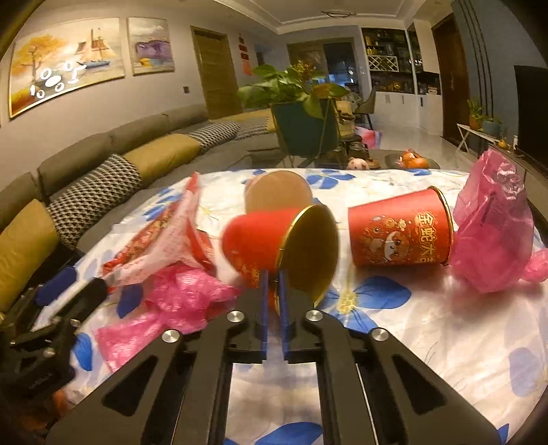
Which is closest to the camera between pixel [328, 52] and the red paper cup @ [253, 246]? red paper cup @ [253, 246]
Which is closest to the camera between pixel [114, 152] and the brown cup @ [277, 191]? brown cup @ [277, 191]
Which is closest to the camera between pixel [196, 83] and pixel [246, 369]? pixel [246, 369]
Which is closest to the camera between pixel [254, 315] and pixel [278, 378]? pixel [254, 315]
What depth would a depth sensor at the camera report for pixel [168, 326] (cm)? 12.8
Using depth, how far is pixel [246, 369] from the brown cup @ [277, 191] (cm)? 15.9
